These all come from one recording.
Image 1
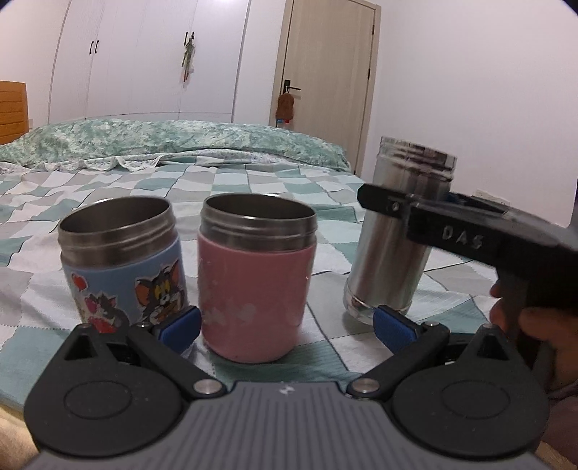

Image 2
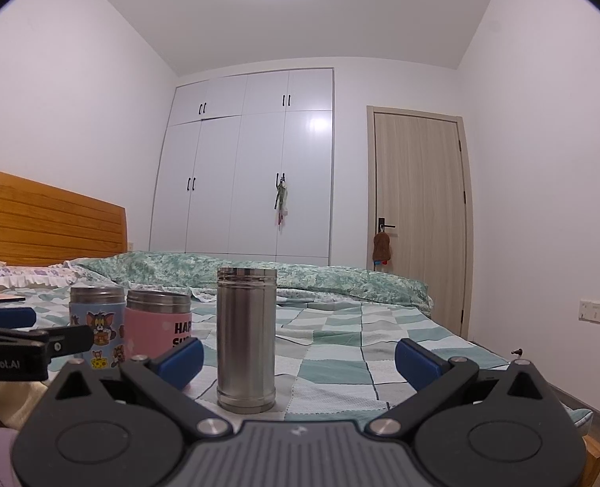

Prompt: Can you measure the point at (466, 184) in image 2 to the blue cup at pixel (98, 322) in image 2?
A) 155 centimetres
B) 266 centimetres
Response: B

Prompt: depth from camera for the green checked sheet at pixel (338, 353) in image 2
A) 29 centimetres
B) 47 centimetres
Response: B

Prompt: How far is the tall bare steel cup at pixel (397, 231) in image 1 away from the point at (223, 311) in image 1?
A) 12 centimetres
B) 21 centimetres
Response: A

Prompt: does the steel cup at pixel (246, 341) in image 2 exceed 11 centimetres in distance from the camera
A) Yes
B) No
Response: A

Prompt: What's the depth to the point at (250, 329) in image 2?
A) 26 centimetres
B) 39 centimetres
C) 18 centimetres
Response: A

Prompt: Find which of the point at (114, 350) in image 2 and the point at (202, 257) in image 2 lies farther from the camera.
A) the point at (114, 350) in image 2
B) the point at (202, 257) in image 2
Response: B

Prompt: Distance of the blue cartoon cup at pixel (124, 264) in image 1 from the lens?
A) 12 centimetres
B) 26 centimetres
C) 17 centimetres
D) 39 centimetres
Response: A

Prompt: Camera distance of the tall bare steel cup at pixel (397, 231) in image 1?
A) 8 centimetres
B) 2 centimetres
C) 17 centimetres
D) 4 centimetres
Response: C

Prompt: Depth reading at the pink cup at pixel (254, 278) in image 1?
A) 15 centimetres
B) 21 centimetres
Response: A

